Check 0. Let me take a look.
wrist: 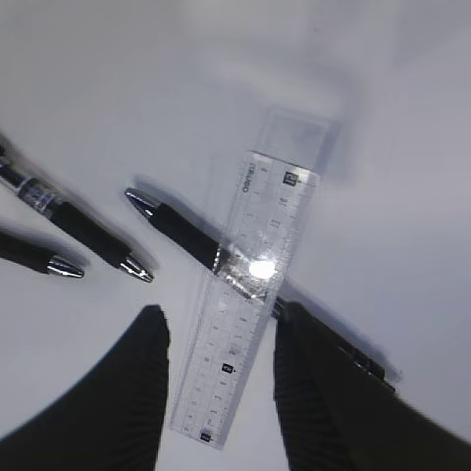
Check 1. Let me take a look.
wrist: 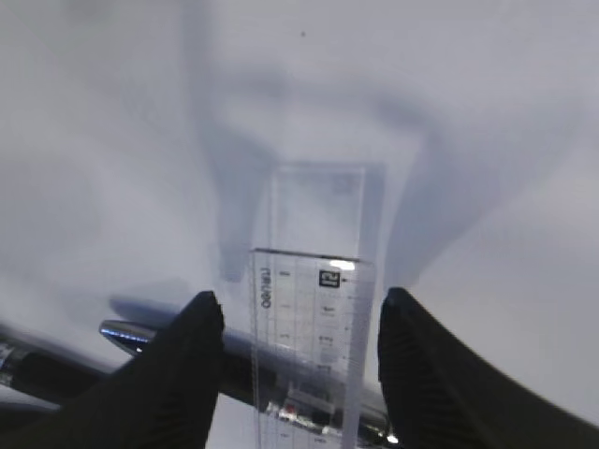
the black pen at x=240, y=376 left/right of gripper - left
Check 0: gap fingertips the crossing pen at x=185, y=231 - 3.5 inches
